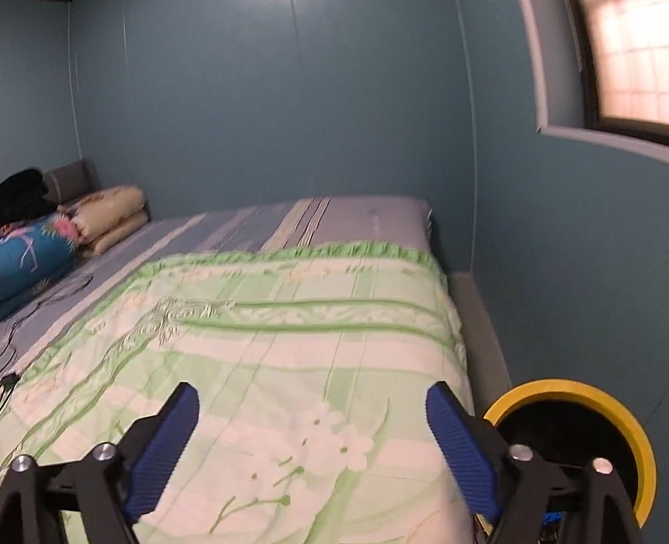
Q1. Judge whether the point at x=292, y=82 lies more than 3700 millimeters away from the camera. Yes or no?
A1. No.

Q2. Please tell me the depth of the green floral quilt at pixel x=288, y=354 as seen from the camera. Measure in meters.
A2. Roughly 0.539 meters.

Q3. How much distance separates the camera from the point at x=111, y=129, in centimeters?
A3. Roughly 176.4 centimeters.

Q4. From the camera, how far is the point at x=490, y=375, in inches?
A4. Roughly 42.5 inches.

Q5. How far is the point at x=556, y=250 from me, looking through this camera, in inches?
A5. Roughly 28.4 inches.

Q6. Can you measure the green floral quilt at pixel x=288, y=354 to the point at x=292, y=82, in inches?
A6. Roughly 60.2 inches.

